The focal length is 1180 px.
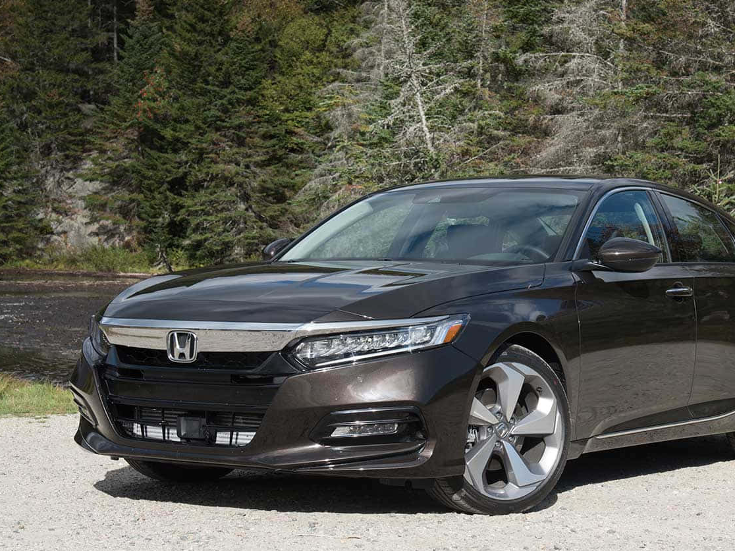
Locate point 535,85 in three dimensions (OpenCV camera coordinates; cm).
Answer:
(652, -738, 4545)

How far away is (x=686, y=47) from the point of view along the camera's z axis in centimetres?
3479

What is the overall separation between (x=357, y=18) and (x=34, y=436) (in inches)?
2351

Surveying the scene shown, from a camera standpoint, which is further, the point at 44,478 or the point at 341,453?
the point at 44,478

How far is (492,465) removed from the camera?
5636 mm

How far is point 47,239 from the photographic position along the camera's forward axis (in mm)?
67693

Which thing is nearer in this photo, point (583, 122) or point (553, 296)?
point (553, 296)

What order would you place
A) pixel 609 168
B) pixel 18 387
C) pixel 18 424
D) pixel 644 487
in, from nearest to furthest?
pixel 644 487 → pixel 18 424 → pixel 18 387 → pixel 609 168

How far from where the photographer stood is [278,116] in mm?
63710

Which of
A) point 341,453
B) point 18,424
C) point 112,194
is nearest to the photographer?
point 341,453

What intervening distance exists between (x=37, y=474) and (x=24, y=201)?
6370 centimetres

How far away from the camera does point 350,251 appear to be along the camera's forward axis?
22.4 feet

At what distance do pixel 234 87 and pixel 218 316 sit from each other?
59.3 m

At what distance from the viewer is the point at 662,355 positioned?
652cm

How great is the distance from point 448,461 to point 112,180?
216ft

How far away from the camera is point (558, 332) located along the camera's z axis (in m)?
5.78

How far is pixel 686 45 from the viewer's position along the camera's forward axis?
112 feet

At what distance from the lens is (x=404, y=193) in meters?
7.12

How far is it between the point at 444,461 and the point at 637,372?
5.27 ft

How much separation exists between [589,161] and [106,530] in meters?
35.9

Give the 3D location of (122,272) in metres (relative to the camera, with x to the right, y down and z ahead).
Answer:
(-12.85, -0.14, 62.41)

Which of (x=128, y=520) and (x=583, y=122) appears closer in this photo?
(x=128, y=520)

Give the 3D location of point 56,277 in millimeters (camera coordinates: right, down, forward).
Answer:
(-14589, 89, 55972)
